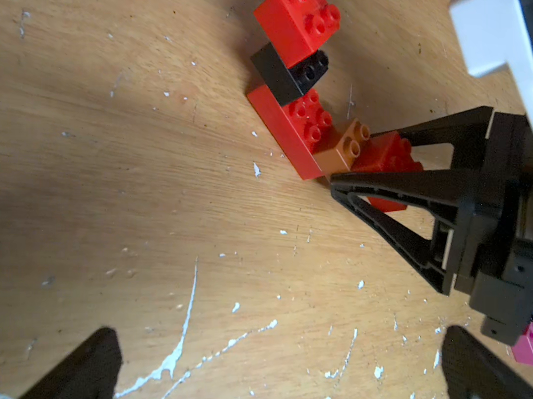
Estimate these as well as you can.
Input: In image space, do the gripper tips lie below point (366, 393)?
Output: No.
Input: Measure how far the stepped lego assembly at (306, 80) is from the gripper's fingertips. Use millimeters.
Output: 124 mm.
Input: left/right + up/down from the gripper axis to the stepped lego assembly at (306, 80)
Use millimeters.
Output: Right 19 mm, up 40 mm.
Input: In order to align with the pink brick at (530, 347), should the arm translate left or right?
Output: Right.
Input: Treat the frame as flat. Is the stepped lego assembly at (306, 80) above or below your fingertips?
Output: Above.
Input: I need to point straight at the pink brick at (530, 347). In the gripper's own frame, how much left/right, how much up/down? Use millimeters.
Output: Right 256 mm, down 220 mm.
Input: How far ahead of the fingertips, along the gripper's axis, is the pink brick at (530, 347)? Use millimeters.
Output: 150 mm.
